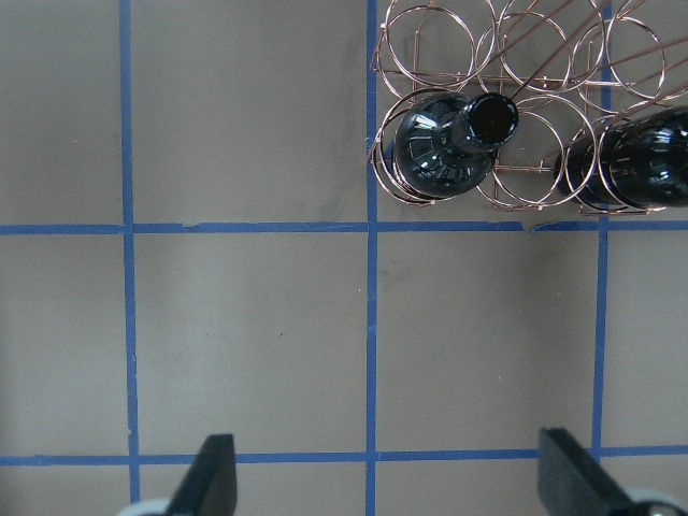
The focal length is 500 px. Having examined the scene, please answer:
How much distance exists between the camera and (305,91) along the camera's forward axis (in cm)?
49.4

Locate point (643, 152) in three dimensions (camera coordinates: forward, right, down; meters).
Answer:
(0.355, 0.210, -0.074)

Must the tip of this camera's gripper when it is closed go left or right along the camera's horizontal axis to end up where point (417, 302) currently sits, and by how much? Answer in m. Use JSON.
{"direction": "right", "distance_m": 0.058}

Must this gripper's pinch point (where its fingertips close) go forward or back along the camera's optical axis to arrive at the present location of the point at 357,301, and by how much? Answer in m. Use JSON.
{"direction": "forward", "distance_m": 0.349}

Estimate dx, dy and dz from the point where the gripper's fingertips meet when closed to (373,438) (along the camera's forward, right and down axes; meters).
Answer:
(0.359, 0.013, 0.132)

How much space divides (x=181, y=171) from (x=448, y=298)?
29.9 centimetres

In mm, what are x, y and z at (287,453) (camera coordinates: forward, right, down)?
(518, -66, 207)

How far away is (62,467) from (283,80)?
458 millimetres

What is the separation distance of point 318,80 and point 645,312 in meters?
0.413

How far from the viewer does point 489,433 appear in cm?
52.2

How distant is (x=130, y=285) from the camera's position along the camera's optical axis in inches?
19.75

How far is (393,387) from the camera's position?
51.6cm

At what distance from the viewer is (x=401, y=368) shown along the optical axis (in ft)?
1.688

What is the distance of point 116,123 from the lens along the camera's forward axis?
49.1cm

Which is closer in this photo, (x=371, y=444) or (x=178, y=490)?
(x=178, y=490)

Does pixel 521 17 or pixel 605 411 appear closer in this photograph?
pixel 521 17

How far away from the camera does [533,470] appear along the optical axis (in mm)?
525

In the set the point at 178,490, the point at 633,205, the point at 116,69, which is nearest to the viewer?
the point at 178,490

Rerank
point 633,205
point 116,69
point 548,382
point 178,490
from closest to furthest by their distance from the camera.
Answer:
1. point 178,490
2. point 633,205
3. point 116,69
4. point 548,382

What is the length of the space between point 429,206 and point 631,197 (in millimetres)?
184

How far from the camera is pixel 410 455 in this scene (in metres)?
0.521

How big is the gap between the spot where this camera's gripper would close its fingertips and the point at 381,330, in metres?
0.353

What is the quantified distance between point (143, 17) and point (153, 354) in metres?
0.335

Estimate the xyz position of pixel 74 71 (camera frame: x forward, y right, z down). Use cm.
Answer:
(48.6, -27.1, -18.0)

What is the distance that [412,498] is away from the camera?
524 millimetres

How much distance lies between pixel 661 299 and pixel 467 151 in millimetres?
372

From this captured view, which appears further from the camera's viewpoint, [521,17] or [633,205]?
[521,17]
